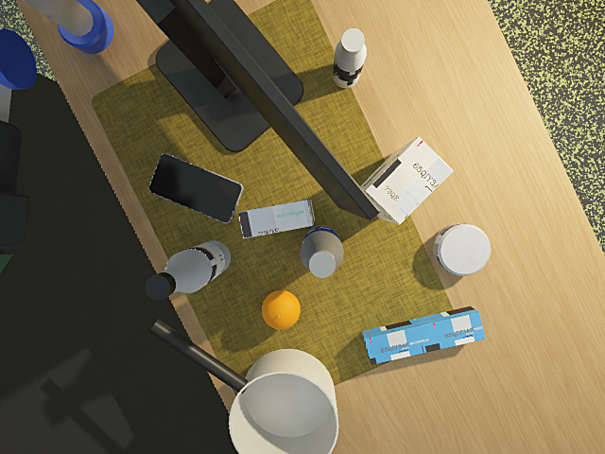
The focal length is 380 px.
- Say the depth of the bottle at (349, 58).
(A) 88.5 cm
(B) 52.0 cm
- B
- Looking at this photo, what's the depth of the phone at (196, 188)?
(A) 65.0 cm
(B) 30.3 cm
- A
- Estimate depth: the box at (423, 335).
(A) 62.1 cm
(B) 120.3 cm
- A
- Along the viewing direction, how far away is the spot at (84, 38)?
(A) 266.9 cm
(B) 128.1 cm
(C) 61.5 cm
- C
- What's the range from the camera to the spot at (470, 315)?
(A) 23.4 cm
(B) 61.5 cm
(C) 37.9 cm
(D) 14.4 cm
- B
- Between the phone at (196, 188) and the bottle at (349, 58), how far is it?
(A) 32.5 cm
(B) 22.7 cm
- A
